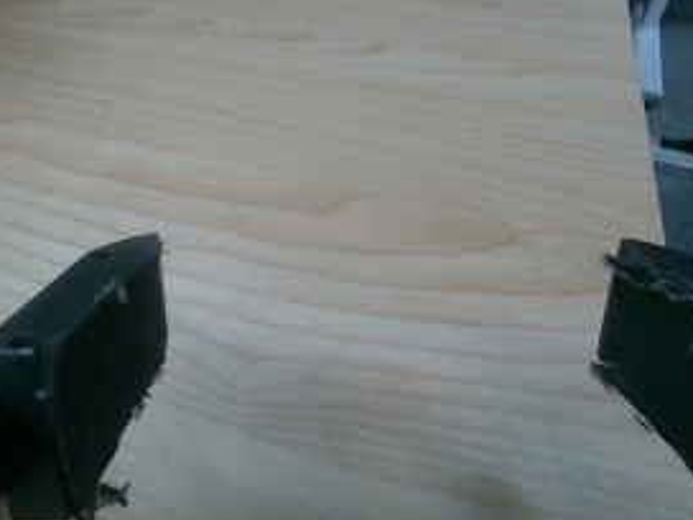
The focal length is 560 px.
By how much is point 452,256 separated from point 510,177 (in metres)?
0.044

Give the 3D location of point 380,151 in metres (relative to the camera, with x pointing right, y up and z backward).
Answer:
(0.012, 0.038, -0.195)

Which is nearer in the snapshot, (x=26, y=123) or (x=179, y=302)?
(x=179, y=302)

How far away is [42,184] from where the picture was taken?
17.9 cm

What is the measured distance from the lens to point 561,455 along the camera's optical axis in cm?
12.5

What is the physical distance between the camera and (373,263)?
0.160m

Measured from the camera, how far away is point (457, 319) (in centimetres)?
14.8

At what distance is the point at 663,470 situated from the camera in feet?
0.407

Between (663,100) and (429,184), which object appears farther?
(663,100)

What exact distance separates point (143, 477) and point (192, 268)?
0.058m

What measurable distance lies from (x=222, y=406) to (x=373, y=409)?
35 millimetres

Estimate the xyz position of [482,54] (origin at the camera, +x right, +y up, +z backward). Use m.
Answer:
(0.060, 0.091, -0.243)

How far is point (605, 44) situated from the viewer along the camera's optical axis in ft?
0.830

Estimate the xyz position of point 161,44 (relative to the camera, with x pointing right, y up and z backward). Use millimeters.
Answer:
(-83, 97, -242)

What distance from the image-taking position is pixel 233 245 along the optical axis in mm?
162

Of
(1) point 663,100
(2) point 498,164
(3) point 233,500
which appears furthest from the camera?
(1) point 663,100

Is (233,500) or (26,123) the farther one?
(26,123)

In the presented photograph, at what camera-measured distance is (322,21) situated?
0.857 feet

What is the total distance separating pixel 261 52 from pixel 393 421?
0.178 meters

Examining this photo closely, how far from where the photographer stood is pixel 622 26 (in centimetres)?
26.5

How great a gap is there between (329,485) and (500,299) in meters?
0.068

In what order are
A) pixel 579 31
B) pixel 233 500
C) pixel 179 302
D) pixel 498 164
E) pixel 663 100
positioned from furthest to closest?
pixel 663 100, pixel 579 31, pixel 498 164, pixel 179 302, pixel 233 500

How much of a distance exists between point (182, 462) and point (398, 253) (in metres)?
0.081
